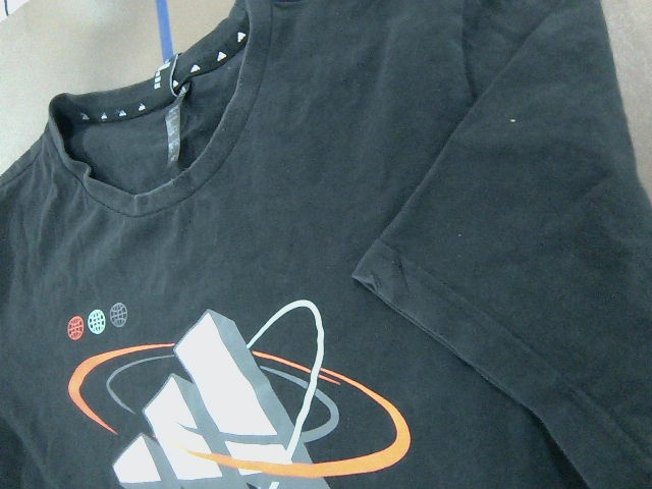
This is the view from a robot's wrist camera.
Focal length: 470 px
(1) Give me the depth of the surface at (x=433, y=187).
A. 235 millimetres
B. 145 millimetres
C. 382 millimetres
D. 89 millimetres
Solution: A
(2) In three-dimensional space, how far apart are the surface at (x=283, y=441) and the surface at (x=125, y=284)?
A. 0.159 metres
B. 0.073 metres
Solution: A
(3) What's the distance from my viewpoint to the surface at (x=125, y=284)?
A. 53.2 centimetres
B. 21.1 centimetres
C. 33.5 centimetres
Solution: C
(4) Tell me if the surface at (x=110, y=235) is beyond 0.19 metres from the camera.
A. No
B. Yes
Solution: B
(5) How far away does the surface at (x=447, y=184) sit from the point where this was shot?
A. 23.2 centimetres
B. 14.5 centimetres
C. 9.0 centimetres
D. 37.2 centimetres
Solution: A
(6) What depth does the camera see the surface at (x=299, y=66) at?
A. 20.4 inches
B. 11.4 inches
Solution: B
